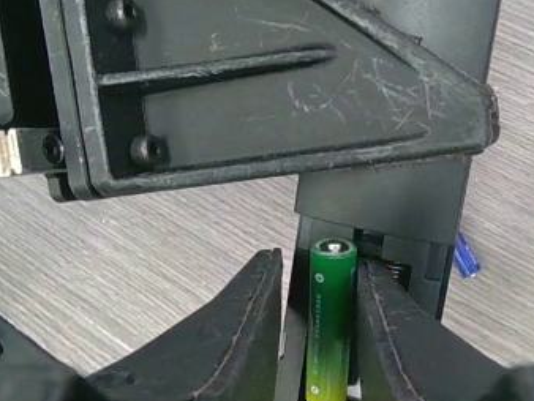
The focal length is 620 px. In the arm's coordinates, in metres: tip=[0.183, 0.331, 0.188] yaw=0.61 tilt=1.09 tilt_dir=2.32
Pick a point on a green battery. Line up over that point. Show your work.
Green battery: at (334, 256)
Where the gripper would land: (316, 271)
Error right in the image ≈ 0.008 m
Error up in the image ≈ 0.001 m
Image right, in the arm's axes = (cos(yaw), sin(yaw)) = (cos(0.61), sin(0.61)) = (0.820, 0.573)
Image up, in the arm's axes = (-sin(yaw), cos(yaw)) = (-0.573, 0.820)
Move = error right · image right + error up · image up = 0.008 · (0.820, 0.573) + 0.001 · (-0.573, 0.820) = (0.006, 0.005) m
New position = tip + move = (0.183, 0.331) + (0.006, 0.005) = (0.189, 0.336) m
Length of the move = √(0.006² + 0.005²) = 0.008 m
Lined up already (within 0.02 m)? 0.008 < 0.02, so yes
